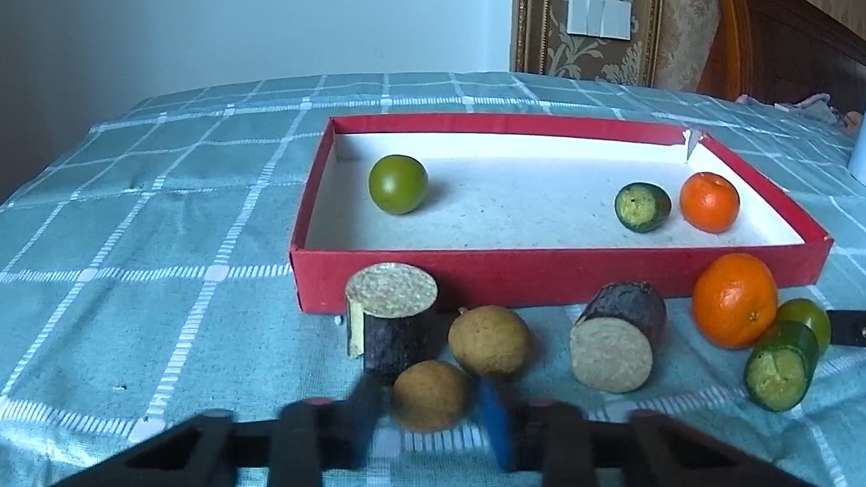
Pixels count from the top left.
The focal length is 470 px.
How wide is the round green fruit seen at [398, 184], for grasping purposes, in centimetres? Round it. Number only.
3

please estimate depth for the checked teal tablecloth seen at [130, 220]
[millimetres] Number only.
274

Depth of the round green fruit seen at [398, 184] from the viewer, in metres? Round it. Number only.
0.26

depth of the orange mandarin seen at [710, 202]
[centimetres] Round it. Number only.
26

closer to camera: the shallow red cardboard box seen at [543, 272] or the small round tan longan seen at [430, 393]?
small round tan longan

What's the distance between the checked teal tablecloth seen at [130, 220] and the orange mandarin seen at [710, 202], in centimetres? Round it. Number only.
39

